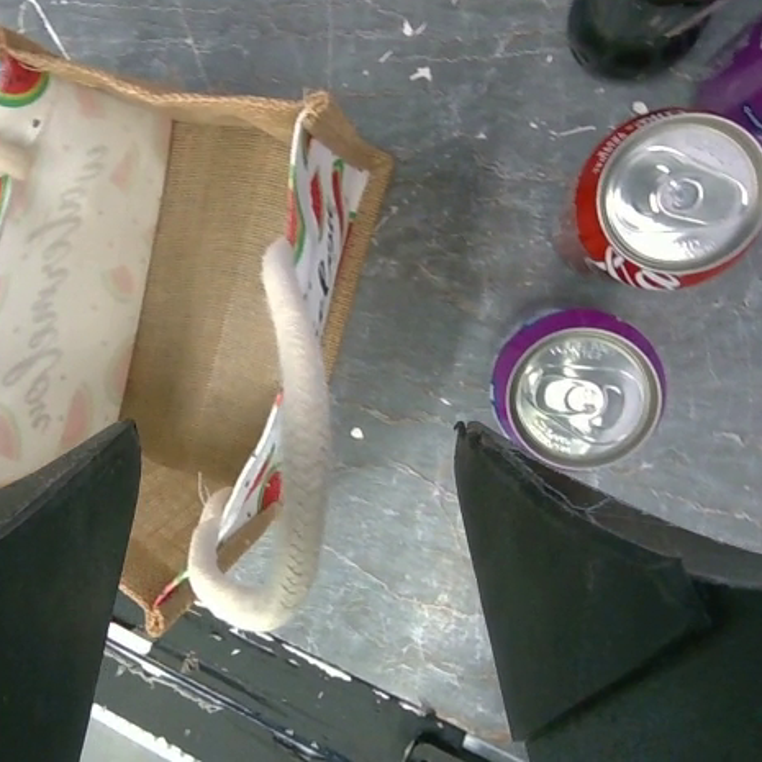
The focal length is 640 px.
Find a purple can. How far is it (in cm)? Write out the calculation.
Position in the image: (577, 392)
Opposite edges: (577, 310), (577, 469)
Size in pixels = 469 - 310 = 159 px
Physical size ≈ 6.0 cm
Depth = focal length * physical size / size in pixels = 640 * 6.0 / 159 = 24.2 cm
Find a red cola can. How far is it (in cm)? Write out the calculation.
Position in the image: (672, 200)
Opposite edges: (643, 287), (701, 114)
Size in pixels = sqrt((701 - 643)^2 + (287 - 114)^2) = 182 px
Physical size ≈ 6.0 cm
Depth = focal length * physical size / size in pixels = 640 * 6.0 / 182 = 21.1 cm
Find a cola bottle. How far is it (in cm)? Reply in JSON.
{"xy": [636, 25], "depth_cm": 25.1}
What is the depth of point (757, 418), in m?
0.323
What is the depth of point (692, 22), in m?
0.242
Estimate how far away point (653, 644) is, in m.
0.066
